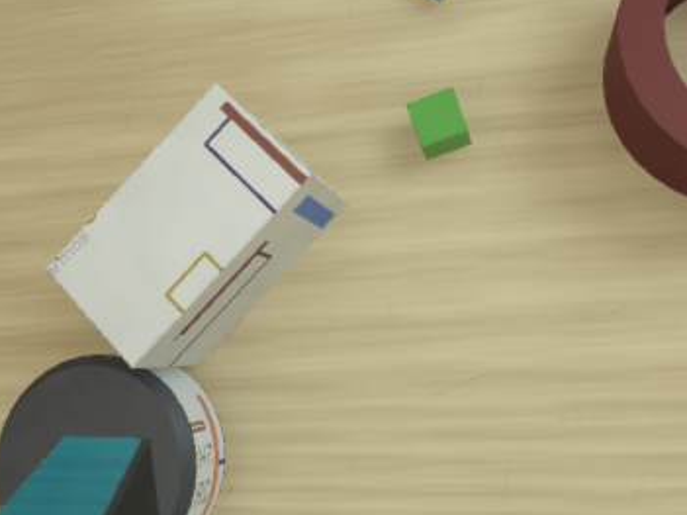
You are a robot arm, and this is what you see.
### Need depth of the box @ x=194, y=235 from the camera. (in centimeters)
25.4 cm.

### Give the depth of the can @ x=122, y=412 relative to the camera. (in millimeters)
275 mm.

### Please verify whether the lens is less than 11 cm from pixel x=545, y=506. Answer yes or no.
No.

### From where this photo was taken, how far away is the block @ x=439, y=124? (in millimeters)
275 mm.

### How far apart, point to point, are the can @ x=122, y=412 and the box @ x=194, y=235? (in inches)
3.0 in.

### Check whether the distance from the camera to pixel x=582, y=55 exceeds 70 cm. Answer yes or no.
No.

